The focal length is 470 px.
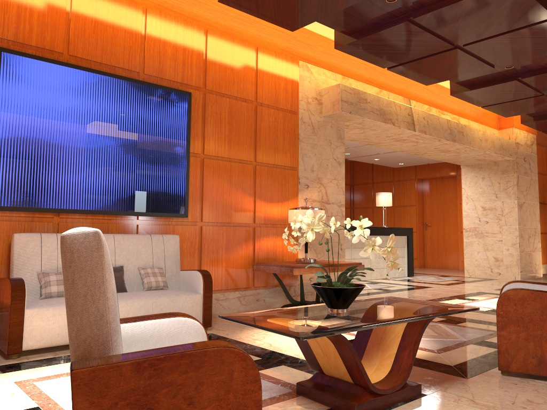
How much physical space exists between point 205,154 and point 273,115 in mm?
1268

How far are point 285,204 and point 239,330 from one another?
2.16 m

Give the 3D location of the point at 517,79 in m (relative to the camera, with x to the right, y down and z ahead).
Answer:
(3.67, -1.60, 7.11)

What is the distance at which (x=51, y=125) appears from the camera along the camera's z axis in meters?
4.45

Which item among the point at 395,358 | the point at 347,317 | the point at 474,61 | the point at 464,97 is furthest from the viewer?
the point at 464,97

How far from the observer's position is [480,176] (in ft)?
37.7

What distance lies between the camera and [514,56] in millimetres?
6141

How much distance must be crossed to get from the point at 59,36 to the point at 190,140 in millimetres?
1714

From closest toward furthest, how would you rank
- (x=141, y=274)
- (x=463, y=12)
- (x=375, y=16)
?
(x=141, y=274), (x=463, y=12), (x=375, y=16)

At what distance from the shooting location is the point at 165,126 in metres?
5.25

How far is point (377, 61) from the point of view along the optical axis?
6.37 metres

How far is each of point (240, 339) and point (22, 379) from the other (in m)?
1.82

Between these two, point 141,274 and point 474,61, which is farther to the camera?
point 474,61

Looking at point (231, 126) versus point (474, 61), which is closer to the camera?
point (231, 126)

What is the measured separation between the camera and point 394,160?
12479 millimetres

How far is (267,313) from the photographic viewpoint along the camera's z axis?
2750 mm

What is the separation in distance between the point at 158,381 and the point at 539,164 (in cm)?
1365

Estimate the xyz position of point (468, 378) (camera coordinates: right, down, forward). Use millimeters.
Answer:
(1312, 1296, 3189)

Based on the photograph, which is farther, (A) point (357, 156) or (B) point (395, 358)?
(A) point (357, 156)

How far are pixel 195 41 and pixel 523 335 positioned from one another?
4509 millimetres

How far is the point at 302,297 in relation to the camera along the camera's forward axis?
5.60 metres

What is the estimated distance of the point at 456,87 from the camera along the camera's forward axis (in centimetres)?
777

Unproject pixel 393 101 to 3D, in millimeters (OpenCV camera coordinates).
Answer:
(1970, -1387, 7776)
